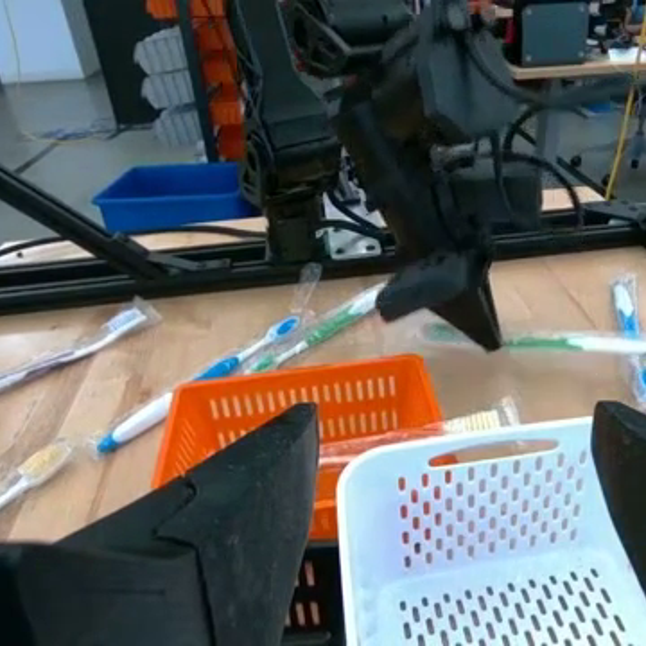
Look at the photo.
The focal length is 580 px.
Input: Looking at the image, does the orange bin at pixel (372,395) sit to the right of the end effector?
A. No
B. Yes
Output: A
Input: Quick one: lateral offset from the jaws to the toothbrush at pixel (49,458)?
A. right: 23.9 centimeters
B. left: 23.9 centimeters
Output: B
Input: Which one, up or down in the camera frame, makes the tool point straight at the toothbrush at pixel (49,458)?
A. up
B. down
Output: B
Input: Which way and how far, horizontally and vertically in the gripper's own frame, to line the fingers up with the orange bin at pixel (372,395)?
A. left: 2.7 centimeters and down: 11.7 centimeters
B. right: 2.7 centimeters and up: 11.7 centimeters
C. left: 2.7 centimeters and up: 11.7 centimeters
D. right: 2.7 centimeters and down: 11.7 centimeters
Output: A
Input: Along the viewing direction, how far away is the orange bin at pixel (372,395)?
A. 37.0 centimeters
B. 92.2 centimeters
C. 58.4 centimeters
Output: A
